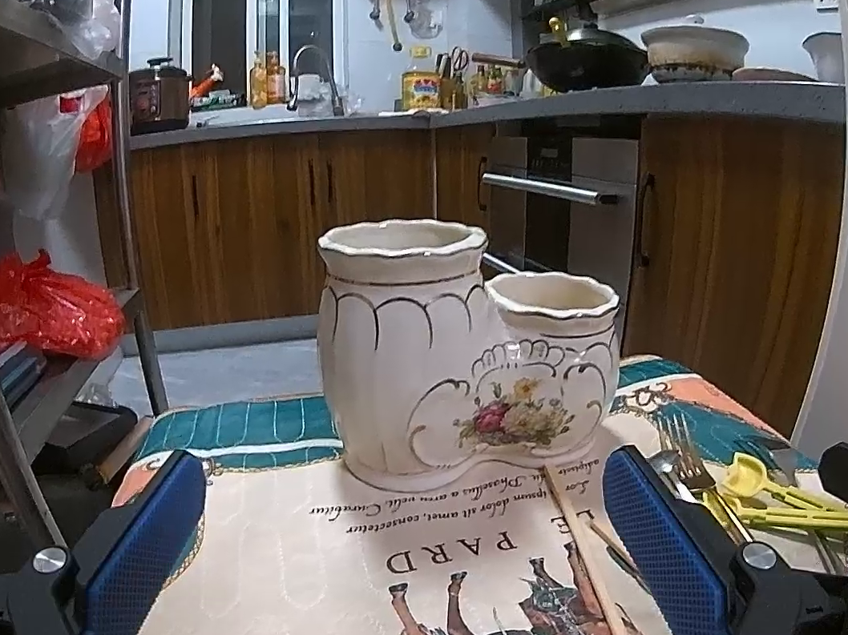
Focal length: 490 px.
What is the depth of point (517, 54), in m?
1.85
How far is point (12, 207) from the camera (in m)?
0.63
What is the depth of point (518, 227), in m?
1.14
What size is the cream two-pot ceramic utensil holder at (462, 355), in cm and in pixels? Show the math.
Physical span ≈ 13.4 cm
Opposite edges: (468, 225), (468, 469)
Apparent span = 469 - 225 = 244 px
